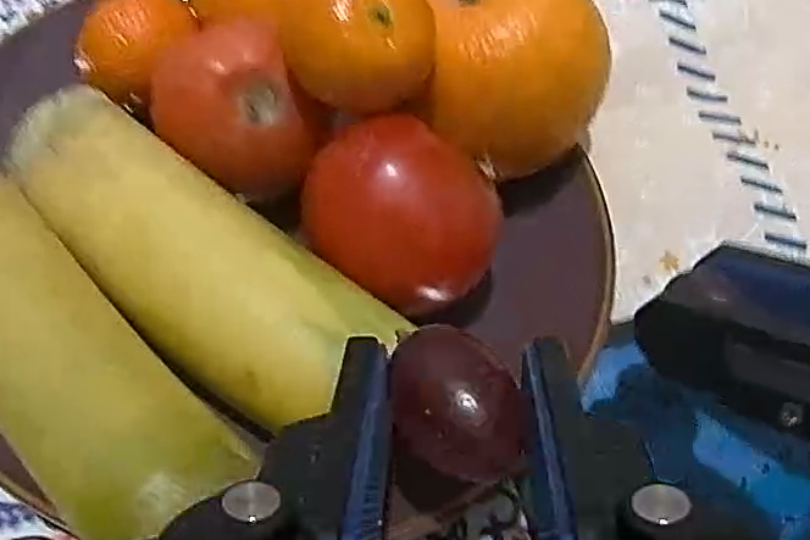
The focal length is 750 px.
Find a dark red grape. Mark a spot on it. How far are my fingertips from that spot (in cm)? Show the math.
Where the fingertips would meet: at (460, 367), depth ≈ 13.1 cm
Dark red grape: at (455, 399), depth ≈ 11.0 cm
Forward = object depth - fingertip depth = 11.0 - 13.1 = -2.1 cm
Right of the fingertips ≈ -0.1 cm
Down from the fingertips ≈ 0.0 cm
Distance = √(forward² + right² + down²) = √((-2.1)² + (-0.1)² + 0.0²) = 2.1 cm
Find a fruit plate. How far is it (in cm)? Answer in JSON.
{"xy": [550, 284], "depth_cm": 19.2}
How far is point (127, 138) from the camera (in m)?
0.161
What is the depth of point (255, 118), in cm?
17.0
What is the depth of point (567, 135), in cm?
20.0
